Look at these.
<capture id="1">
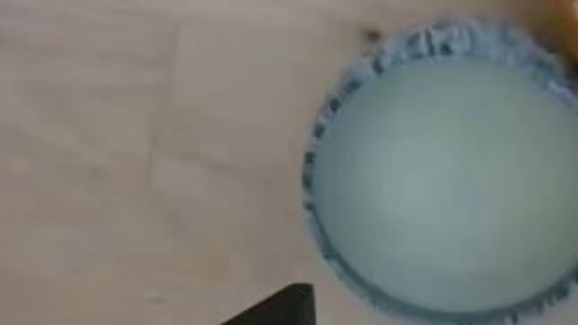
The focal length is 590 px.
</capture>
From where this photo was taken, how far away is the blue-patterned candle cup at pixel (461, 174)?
Depth: 10.8 centimetres.
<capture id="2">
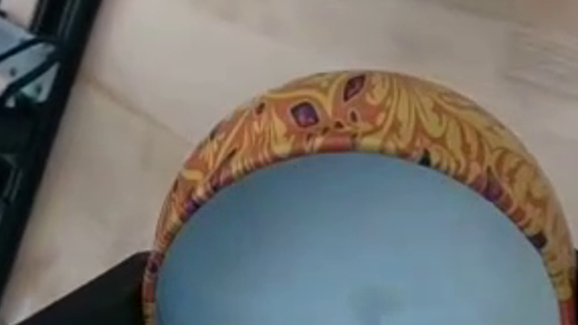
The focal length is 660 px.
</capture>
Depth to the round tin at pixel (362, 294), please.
Close to 8.9 centimetres.
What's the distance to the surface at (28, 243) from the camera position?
The depth is 61.5 centimetres.
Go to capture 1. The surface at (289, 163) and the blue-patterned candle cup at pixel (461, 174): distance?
I'd say 5.6 centimetres.
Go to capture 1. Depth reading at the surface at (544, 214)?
10.7 centimetres.
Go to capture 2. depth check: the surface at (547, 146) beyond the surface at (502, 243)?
Yes.
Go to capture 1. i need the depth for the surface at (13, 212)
I'd say 18.7 centimetres.
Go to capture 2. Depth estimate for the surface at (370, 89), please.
The surface at (370, 89) sits about 8.5 centimetres away.
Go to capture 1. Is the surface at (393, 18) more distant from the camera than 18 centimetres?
No.
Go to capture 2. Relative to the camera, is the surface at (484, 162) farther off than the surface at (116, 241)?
No.
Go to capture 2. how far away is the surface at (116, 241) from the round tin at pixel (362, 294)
Looks like 46.6 centimetres.
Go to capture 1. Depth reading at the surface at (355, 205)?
11.3 centimetres, roughly.
